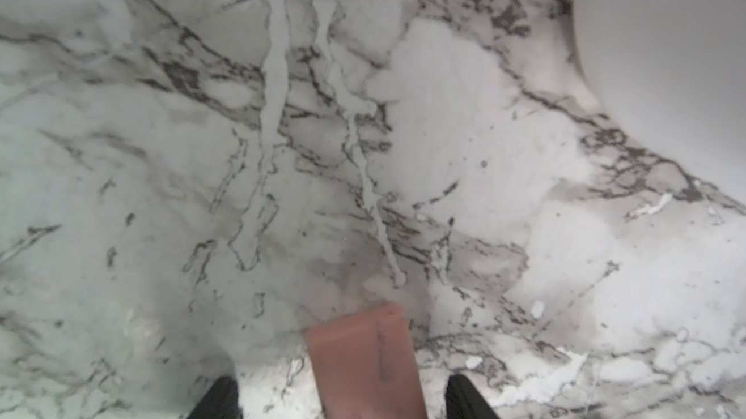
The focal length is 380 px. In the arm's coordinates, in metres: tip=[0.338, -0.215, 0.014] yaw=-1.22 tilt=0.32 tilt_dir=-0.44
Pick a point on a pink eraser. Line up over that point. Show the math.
Pink eraser: at (374, 407)
Where the gripper would land: (336, 392)
Gap right in the image: about 0.006 m
Gap up in the image: about 0.003 m
Image right, in the arm's axes = (cos(yaw), sin(yaw)) = (cos(-1.22), sin(-1.22)) = (0.344, -0.939)
Image up, in the arm's axes = (-sin(yaw), cos(yaw)) = (0.939, 0.344)
Move = gap right * image right + gap up * image up = 0.006 * (0.344, -0.939) + 0.003 * (0.939, 0.344) = (0.005, -0.005) m
New position = tip + move = (0.338, -0.215) + (0.005, -0.005) = (0.343, -0.220) m
Length of the move = sqrt(0.005^2 + (-0.005)^2) = 0.007 m
Lined up to begin with (within 0.02 m)? 0.007 < 0.02, so yes
